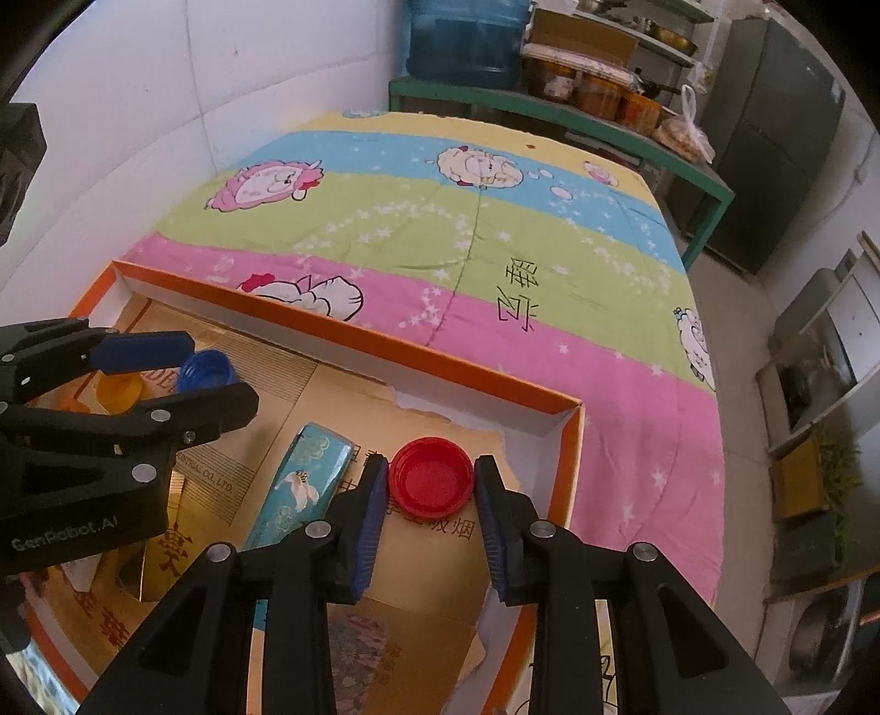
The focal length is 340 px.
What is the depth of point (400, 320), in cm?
17.0
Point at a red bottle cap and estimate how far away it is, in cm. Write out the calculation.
Location: (432, 472)
Edges: (431, 436), (431, 519)
Size in pixels = 519 − 436 = 83 px
Physical size ≈ 3.0 cm
Depth = focal length × physical size / size in pixels = 340 × 3.0 / 83 = 12.3 cm
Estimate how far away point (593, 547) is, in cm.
7.1
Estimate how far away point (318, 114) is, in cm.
40.0
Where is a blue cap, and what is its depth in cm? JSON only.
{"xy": [209, 368], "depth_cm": 13.5}
